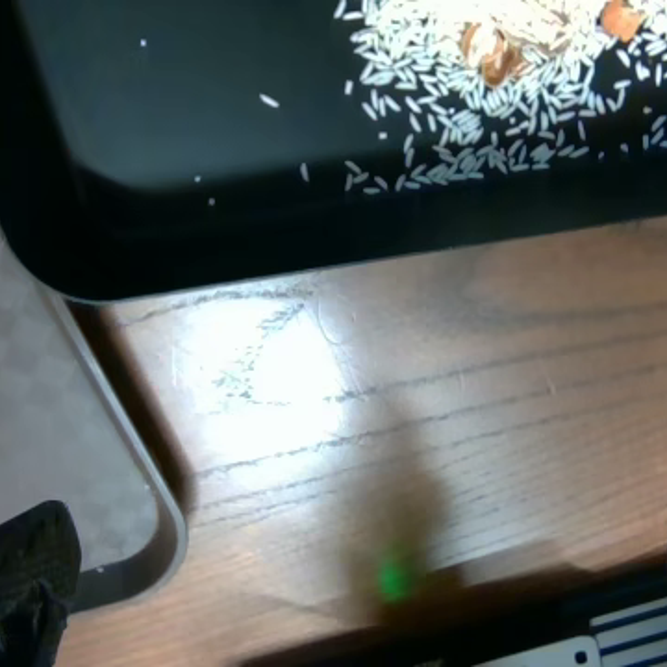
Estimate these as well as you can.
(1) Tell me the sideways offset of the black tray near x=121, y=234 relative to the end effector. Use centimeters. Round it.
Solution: 9 cm left.
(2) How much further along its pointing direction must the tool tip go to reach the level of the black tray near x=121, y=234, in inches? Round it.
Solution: 5 in.
